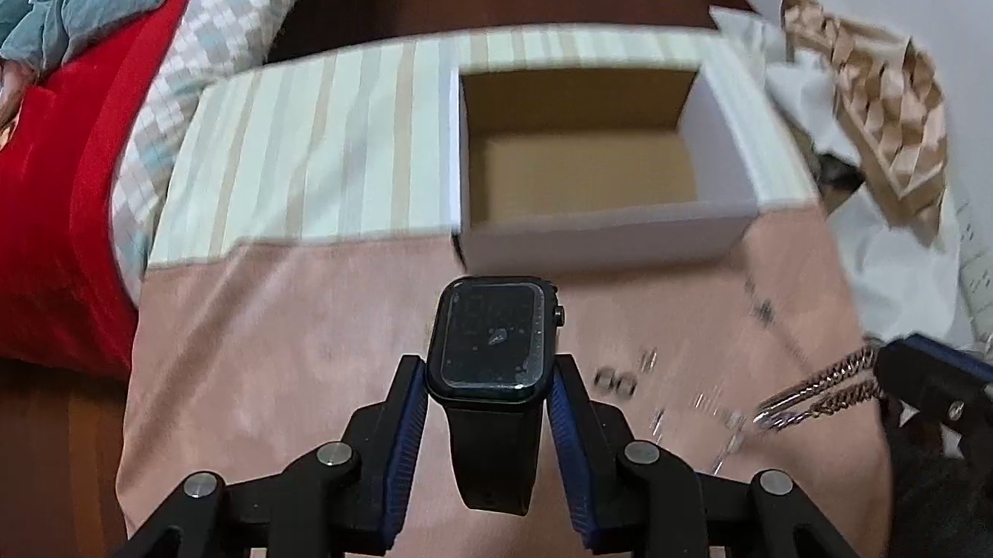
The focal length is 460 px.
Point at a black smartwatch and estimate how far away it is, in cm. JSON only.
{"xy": [491, 352], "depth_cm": 11.3}
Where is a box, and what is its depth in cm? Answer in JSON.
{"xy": [586, 169], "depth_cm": 32.3}
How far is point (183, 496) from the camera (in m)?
0.058
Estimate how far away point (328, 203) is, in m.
0.322
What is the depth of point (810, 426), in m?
0.232
